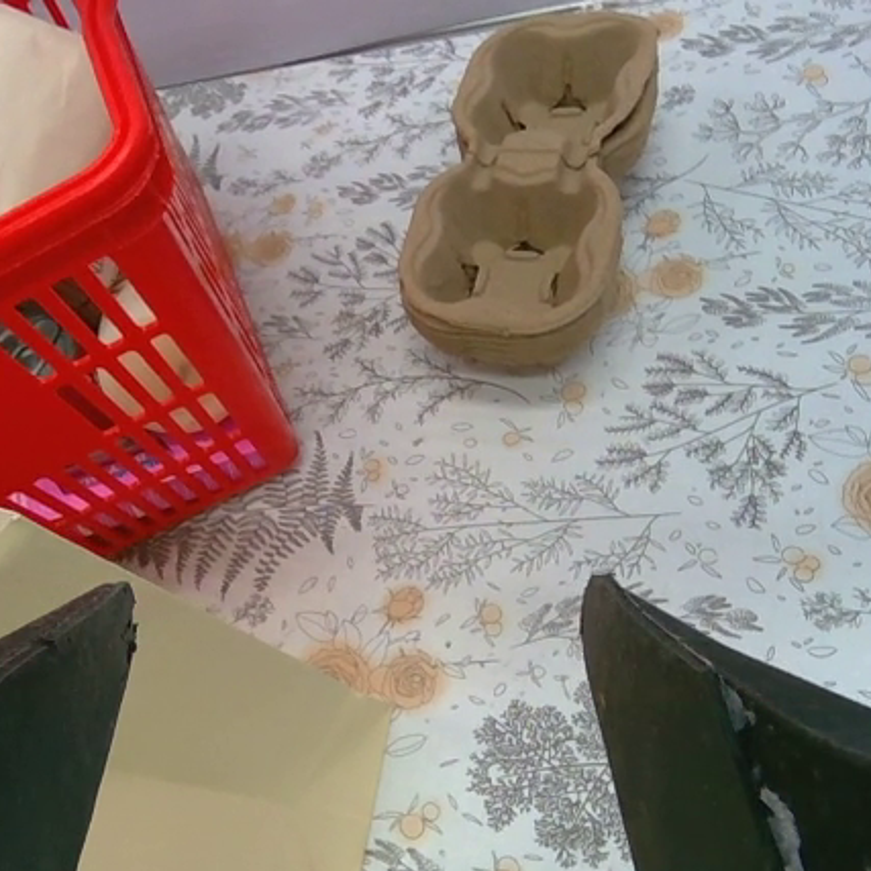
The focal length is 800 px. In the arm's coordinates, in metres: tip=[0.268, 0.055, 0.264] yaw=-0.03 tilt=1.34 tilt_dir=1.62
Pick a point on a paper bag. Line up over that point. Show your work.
Paper bag: pixel (233, 806)
Where the gripper would land: (525, 772)
Error right in the image ~ -0.093 m
Error up in the image ~ -0.022 m
Image right, in the arm's axes = (cos(yaw), sin(yaw)) = (cos(-0.03), sin(-0.03)) = (1.000, -0.030)
Image up, in the arm's axes = (-sin(yaw), cos(yaw)) = (0.030, 1.000)
Move = error right * image right + error up * image up = -0.093 * (1.000, -0.030) + (-0.022) * (0.030, 1.000) = (-0.094, -0.019) m
Goal = tip + move = (0.268, 0.055) + (-0.094, -0.019) = (0.174, 0.036) m
Distance to move = sqrt((-0.094)**2 + (-0.019)**2) = 0.096 m
Lined up to begin with (within 0.02 m)? 0.096 >= 0.02, so no
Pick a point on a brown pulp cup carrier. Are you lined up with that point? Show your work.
Brown pulp cup carrier: pixel (510, 260)
Where the gripper would land: (525, 772)
Error right in the image ~ 0.019 m
Error up in the image ~ 0.263 m
Image right, in the arm's axes = (cos(yaw), sin(yaw)) = (cos(-0.03), sin(-0.03)) = (1.000, -0.030)
Image up, in the arm's axes = (-sin(yaw), cos(yaw)) = (0.030, 1.000)
Move = error right * image right + error up * image up = 0.019 * (1.000, -0.030) + 0.263 * (0.030, 1.000) = (0.027, 0.262) m
Goal = tip + move = (0.268, 0.055) + (0.027, 0.262) = (0.295, 0.317) m
Distance to move = sqrt(0.027**2 + 0.262**2) = 0.263 m
Lined up (within 0.02 m)? 0.263 >= 0.02, so no
